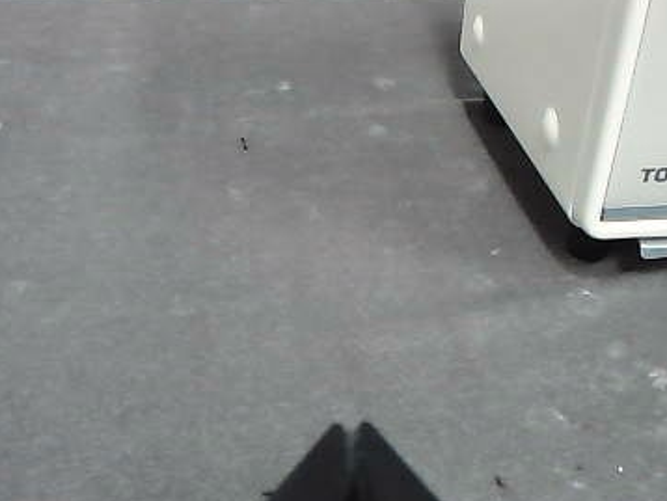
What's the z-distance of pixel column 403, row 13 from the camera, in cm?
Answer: 66.3 cm
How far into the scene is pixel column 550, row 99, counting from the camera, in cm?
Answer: 36.6 cm
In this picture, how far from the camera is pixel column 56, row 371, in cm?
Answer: 31.3 cm
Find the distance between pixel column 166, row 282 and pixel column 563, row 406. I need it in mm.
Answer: 169 mm
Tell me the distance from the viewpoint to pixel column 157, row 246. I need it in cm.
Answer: 38.4 cm
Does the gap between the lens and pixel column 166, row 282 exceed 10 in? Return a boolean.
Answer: true
